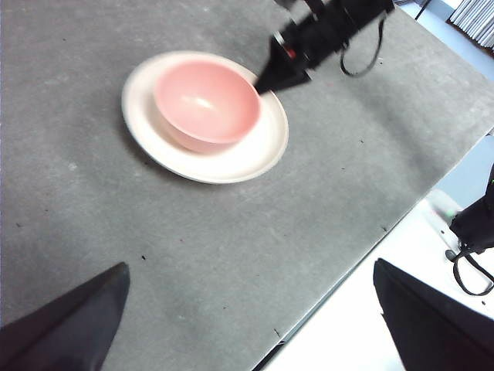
Can I get the width of the bowl?
A. 12.7 cm
B. 6.8 cm
A.
Tell me the distance from the camera to the bowl.
A. 161.7 cm
B. 48.6 cm
C. 88.6 cm
B.
Calculate the distance from the bowl located at (206,104) to the plate located at (232,159).
A. 5.1 cm
B. 2.9 cm
C. 9.0 cm
C.
